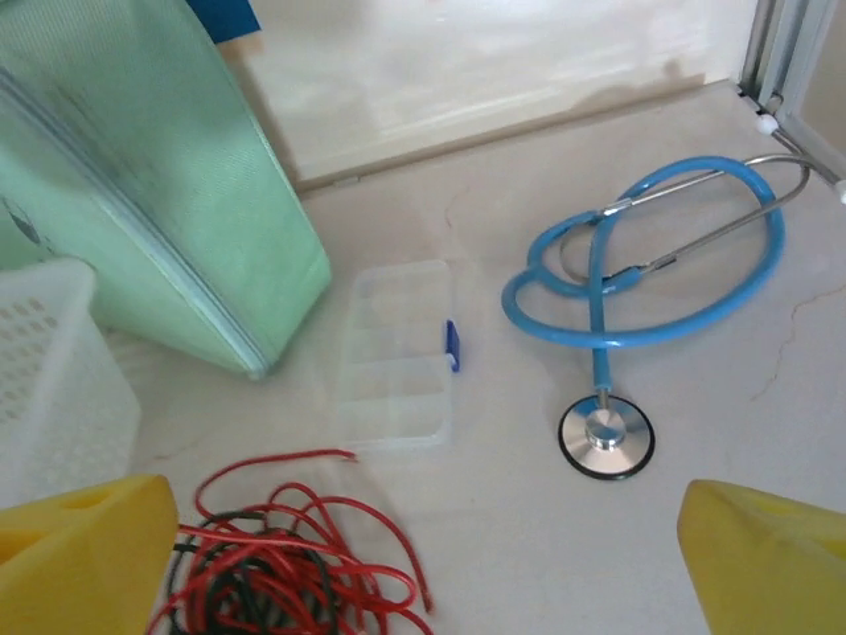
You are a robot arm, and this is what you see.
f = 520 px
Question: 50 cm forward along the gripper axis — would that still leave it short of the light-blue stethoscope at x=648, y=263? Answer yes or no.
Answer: no

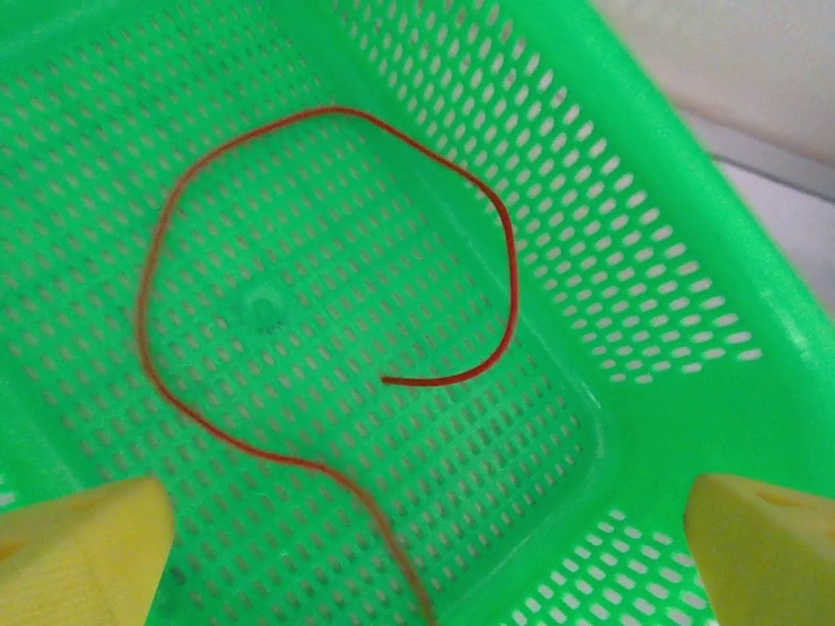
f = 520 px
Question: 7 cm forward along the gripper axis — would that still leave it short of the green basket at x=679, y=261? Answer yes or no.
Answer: yes

